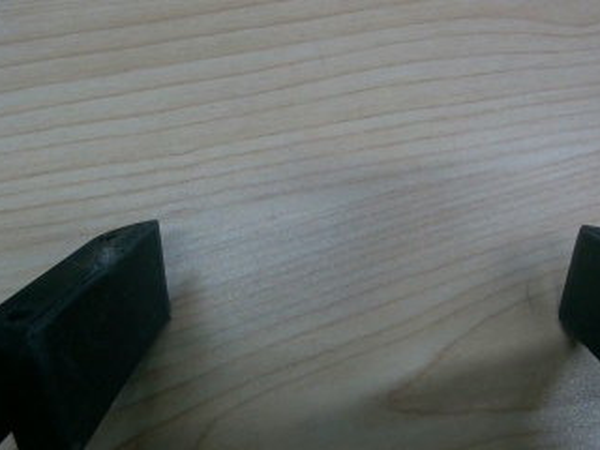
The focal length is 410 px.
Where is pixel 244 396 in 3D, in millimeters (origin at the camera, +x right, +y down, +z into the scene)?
(-13, 41, 97)

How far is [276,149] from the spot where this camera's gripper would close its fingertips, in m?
0.041

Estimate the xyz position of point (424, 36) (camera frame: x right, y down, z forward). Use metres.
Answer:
(0.044, -0.066, 0.139)

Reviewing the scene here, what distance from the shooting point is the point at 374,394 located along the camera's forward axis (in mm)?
95

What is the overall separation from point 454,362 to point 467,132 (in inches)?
2.75

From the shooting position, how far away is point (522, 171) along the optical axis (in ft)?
0.383

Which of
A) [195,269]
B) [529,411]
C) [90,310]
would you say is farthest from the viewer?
[195,269]

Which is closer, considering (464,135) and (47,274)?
(47,274)

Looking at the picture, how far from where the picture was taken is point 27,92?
0.140 metres

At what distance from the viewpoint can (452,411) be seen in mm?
92

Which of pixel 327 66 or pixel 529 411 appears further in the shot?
pixel 327 66

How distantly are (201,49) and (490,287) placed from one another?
4.78 inches

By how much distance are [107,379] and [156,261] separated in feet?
0.079

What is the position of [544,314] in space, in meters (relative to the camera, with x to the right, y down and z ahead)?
(0.063, 0.023, 0.100)

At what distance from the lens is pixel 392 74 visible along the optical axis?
0.442 ft

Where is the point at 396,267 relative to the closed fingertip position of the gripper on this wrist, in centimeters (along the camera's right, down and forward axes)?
(0.9, 0.4, -0.5)

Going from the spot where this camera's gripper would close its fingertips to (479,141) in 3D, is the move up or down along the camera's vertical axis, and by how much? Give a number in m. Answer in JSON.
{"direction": "up", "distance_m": 0.033}

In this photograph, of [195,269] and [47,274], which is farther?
[195,269]

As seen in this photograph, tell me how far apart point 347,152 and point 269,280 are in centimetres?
4.6

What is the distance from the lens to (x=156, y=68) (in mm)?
141

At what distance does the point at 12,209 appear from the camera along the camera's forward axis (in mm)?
122

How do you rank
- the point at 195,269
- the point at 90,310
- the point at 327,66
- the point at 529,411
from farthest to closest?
the point at 327,66 → the point at 195,269 → the point at 529,411 → the point at 90,310

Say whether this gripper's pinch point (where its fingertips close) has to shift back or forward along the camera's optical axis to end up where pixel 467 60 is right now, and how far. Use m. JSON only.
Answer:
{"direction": "forward", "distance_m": 0.020}

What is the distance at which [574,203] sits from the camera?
0.112m

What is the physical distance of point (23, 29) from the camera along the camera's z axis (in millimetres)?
152

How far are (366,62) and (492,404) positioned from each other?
110 mm

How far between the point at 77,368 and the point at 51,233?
2.63 inches
